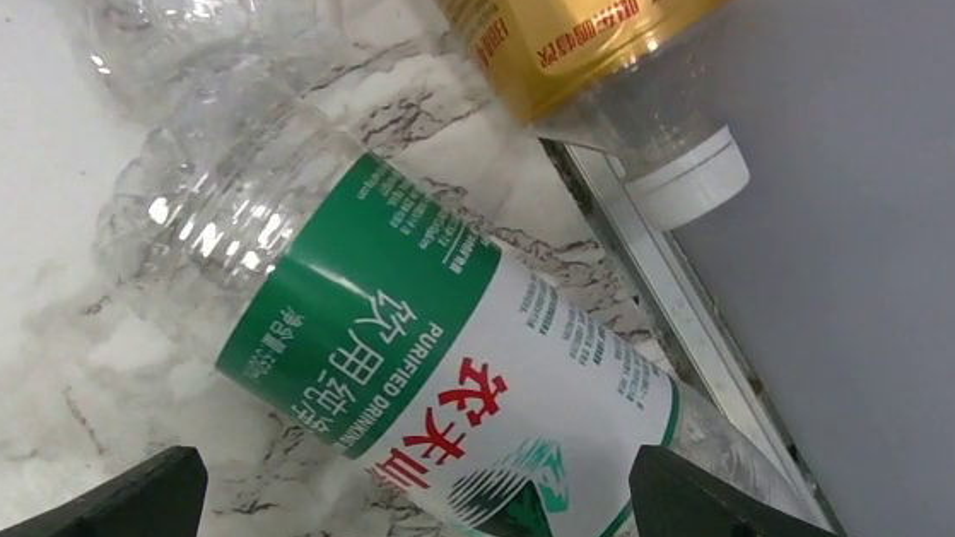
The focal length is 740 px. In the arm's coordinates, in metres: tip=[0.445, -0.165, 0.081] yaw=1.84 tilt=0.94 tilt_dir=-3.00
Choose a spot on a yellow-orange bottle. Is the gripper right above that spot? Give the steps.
Yellow-orange bottle: pixel (588, 12)
Going straight down, the gripper lands at: (412, 460)
Offset right in the image ≈ 0.042 m
Offset up in the image ≈ 0.103 m
Image right, in the arm's axes = (cos(yaw), sin(yaw)) = (cos(1.84), sin(1.84)) = (-0.266, 0.964)
Image up, in the arm's axes = (-sin(yaw), cos(yaw)) = (-0.964, -0.266)
Move = offset right · image right + offset up · image up = 0.042 · (-0.266, 0.964) + 0.103 · (-0.964, -0.266) = (-0.110, 0.013) m
Goal = tip + move = (0.445, -0.165) + (-0.110, 0.013) = (0.335, -0.152) m
Length of the move = √((-0.110)² + 0.013²) = 0.111 m
Lined up (within 0.02 m)? 0.111 ≥ 0.02, so no
